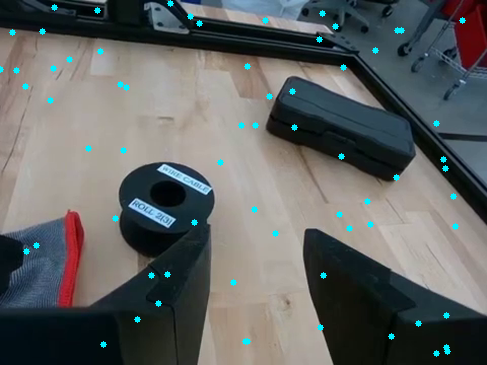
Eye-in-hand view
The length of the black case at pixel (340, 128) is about 15.4 centimeters.
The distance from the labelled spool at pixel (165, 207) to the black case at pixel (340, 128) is 21.1 centimeters.
